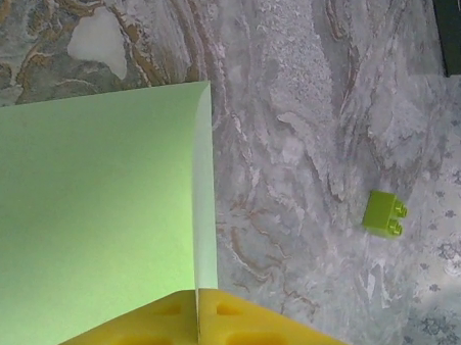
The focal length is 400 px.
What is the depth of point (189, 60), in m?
0.148
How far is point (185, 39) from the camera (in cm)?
14.5
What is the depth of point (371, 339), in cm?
41.6
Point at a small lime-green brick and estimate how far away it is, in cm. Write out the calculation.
Location: (384, 208)
Edges: (379, 236), (390, 193)
Span in the image = √((390 - 379)² + (236 - 193)²) = 44 px
Physical span ≈ 3.7 cm
Distance from the camera = focal length × physical span / span in the image = 400 × 3.7 / 44 = 33.6 cm
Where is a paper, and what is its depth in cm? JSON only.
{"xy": [66, 200], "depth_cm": 11.6}
